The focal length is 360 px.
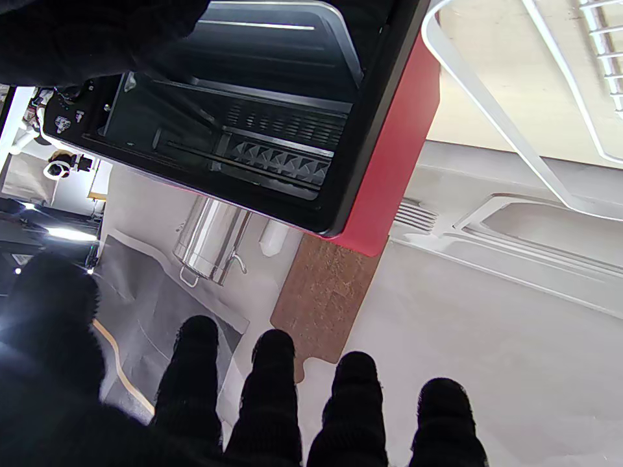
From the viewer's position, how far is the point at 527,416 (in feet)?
1.49

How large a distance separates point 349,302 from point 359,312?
22mm

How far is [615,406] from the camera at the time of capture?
422 mm

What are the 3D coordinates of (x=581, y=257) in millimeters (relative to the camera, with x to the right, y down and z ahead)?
(325, 29, 460)

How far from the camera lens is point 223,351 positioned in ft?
2.23

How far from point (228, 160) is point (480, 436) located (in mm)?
473

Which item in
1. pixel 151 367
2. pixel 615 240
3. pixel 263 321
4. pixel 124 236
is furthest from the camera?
pixel 124 236

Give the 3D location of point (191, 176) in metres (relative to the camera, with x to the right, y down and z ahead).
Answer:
(-0.088, -0.042, 0.253)

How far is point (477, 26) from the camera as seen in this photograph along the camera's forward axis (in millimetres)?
291

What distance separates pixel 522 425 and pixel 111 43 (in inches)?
22.24

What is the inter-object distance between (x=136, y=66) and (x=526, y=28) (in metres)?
0.28

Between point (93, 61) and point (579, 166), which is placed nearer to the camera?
point (93, 61)

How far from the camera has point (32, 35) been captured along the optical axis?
151 millimetres

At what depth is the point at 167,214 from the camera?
88.8cm

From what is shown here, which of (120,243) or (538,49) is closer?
(538,49)

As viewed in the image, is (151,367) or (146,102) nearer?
(146,102)

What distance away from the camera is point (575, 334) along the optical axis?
452 millimetres

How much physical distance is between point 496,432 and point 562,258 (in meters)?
0.23

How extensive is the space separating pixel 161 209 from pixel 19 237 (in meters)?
3.90

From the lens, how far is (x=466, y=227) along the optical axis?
50.2cm

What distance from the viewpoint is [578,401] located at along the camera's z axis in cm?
43.7

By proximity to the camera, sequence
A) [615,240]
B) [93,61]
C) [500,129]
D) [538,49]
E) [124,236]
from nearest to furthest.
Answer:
[93,61]
[500,129]
[538,49]
[615,240]
[124,236]

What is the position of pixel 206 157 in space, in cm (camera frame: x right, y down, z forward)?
(-13.1, -9.4, 42.9)
